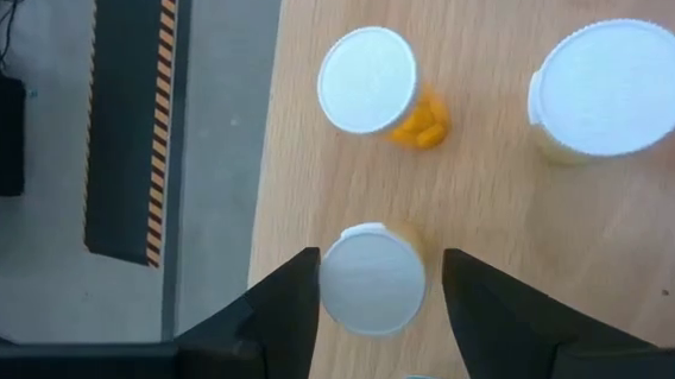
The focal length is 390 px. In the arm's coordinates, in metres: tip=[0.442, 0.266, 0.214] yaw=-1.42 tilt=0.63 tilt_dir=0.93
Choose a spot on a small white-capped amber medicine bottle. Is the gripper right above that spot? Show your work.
Small white-capped amber medicine bottle: at (372, 280)
Where the gripper would land: (383, 264)
Gap right in the image ≈ 0.002 m
Gap up in the image ≈ -0.003 m
Image right, in the arm's axes = (cos(yaw), sin(yaw)) = (cos(-1.42), sin(-1.42)) = (0.150, -0.989)
Image up, in the arm's axes = (-sin(yaw), cos(yaw)) = (0.989, 0.150)
Move = gap right · image right + gap up · image up = 0.002 · (0.150, -0.989) + (-0.003) · (0.989, 0.150) = (-0.003, -0.002) m
New position = tip + move = (0.442, 0.266) + (-0.003, -0.002) = (0.439, 0.264) m
Distance to move = √((-0.003)² + (-0.002)²) = 0.004 m
Lined up (within 0.02 m)? 0.004 < 0.02, so yes
